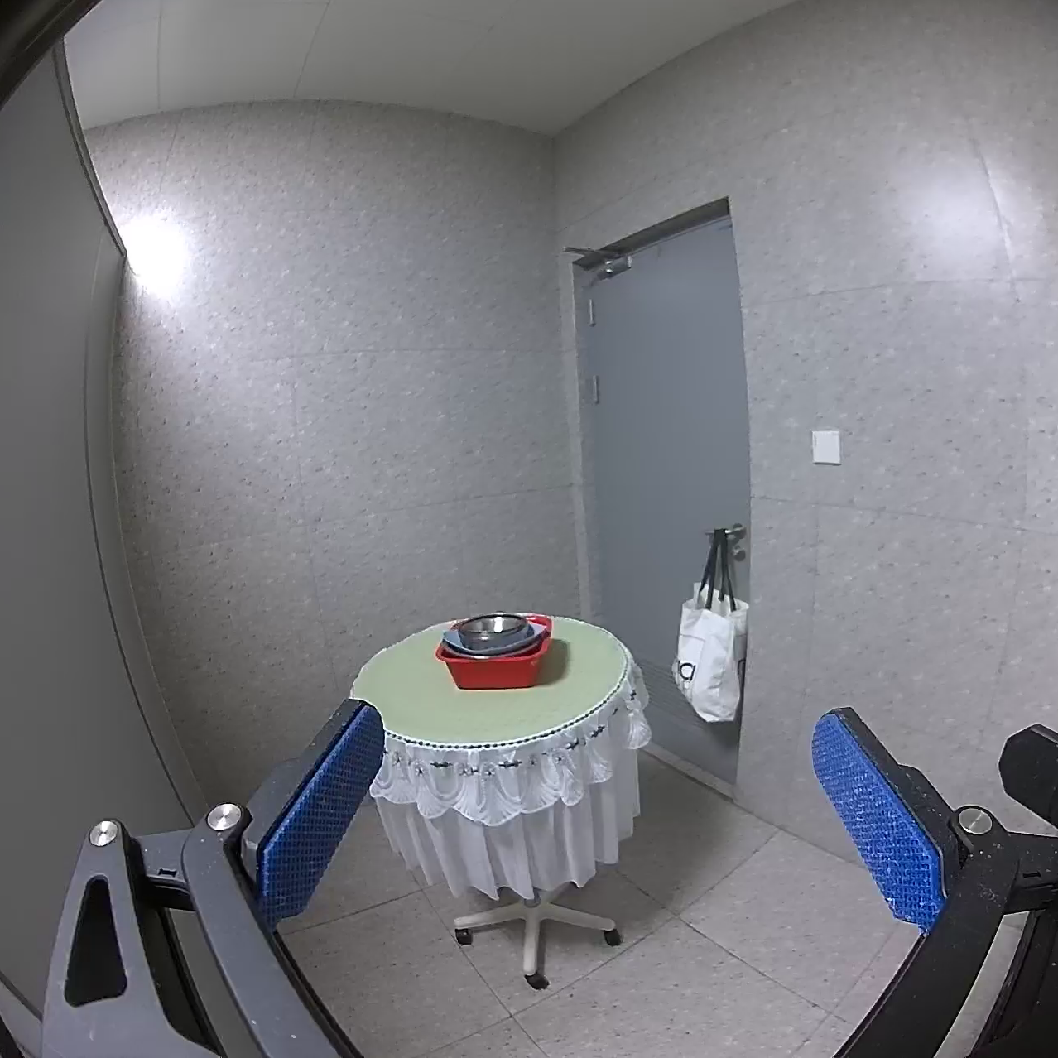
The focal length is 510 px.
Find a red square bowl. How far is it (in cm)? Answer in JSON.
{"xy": [495, 667], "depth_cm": 95.1}
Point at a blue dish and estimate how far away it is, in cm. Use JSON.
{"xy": [451, 638], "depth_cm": 101.3}
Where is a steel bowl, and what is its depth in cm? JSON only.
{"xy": [495, 626], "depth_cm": 106.4}
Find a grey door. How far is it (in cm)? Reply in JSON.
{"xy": [669, 479], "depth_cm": 189.4}
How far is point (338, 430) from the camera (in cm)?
161.1
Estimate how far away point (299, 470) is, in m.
1.55
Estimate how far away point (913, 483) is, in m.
1.11
